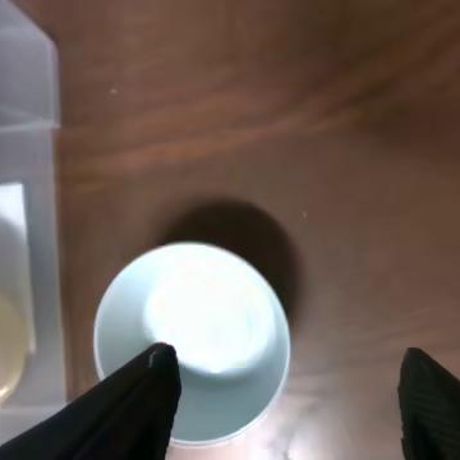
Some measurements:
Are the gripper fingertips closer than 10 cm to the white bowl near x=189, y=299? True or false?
False.
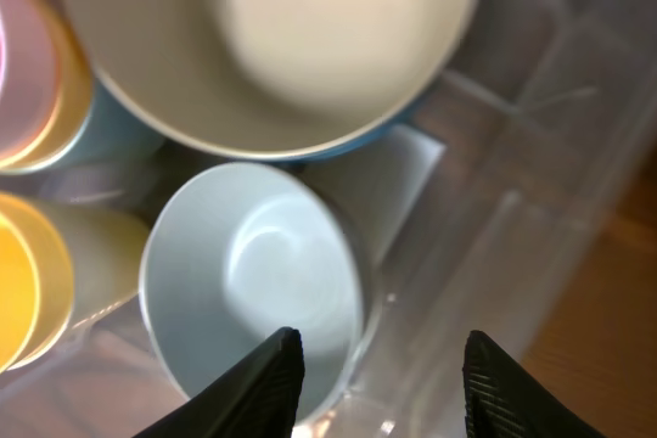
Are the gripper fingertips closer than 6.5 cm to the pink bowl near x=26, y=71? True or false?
False.
